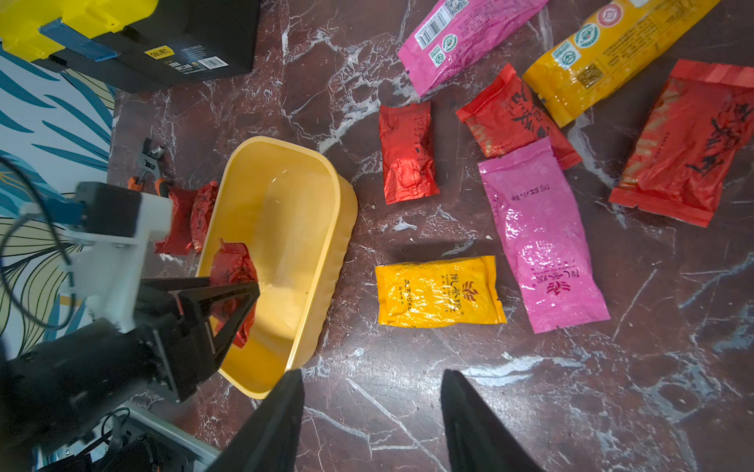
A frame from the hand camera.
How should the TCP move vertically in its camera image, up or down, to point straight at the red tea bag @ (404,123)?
Move the hand up.
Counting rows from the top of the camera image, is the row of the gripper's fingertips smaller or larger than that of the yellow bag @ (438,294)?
The row number is larger for the gripper's fingertips.
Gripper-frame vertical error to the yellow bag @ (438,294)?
Shift 2.4 inches down.
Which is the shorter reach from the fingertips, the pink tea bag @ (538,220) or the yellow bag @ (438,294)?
the yellow bag
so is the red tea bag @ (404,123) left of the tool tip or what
nope
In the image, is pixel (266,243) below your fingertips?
Nope.
